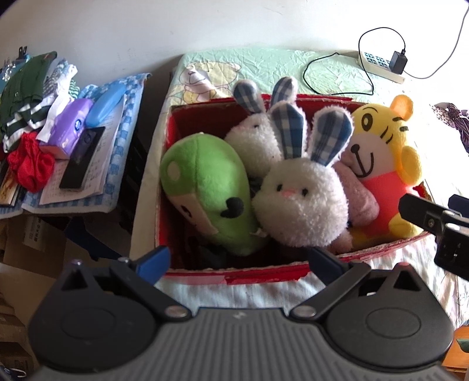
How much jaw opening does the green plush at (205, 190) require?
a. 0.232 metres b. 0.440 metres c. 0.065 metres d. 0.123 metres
c. 0.065 metres
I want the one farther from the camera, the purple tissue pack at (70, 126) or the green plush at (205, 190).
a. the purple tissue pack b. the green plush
a. the purple tissue pack
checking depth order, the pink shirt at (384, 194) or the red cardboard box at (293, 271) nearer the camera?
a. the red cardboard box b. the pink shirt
a. the red cardboard box
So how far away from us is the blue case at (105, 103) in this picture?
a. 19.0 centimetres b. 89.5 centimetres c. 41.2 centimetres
c. 41.2 centimetres
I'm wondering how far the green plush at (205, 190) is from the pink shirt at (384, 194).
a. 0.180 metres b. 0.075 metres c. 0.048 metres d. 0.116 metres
a. 0.180 metres
